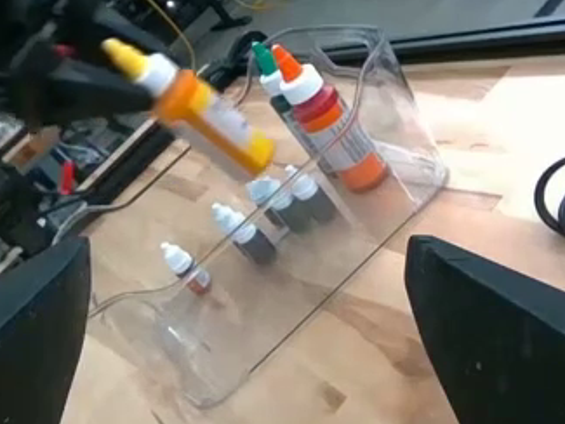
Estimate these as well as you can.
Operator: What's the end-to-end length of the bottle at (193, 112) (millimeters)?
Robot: 122 mm
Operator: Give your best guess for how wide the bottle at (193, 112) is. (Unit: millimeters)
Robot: 33 mm
